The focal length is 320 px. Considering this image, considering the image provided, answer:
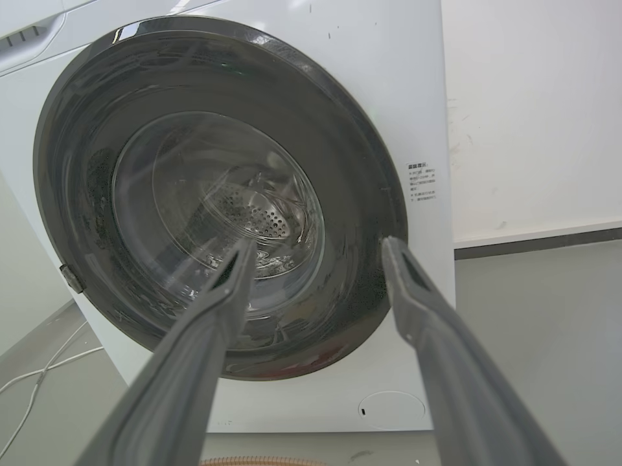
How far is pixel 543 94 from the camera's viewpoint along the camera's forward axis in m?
0.732

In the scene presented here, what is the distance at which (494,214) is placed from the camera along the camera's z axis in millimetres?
893

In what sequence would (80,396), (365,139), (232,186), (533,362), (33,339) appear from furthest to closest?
(33,339) → (80,396) → (533,362) → (232,186) → (365,139)

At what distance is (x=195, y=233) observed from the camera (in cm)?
50.3

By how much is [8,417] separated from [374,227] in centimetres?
120.4

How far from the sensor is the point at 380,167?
31.4cm

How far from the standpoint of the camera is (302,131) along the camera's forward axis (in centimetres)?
33.5

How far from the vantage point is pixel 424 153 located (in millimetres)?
341

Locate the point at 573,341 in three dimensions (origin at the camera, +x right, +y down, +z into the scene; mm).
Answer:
(553, 229, 656)

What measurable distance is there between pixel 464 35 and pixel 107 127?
752 millimetres

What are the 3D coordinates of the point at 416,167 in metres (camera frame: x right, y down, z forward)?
(0.116, -0.072, 0.351)

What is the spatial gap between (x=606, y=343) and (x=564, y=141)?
18.75 inches

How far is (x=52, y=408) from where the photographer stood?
88.7 centimetres

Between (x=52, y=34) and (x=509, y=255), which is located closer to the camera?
(x=52, y=34)

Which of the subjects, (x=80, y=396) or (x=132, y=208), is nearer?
(x=132, y=208)

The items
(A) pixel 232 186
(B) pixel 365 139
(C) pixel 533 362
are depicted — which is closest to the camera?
(B) pixel 365 139

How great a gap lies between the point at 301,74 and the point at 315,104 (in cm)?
2.9

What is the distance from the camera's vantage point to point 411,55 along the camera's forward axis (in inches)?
11.92

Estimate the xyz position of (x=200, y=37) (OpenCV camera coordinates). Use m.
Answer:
(-0.108, -0.192, 0.310)

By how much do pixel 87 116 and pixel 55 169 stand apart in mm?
92

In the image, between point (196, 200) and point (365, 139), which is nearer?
point (365, 139)

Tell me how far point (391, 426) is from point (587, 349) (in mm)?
438

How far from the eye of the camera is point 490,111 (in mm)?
774
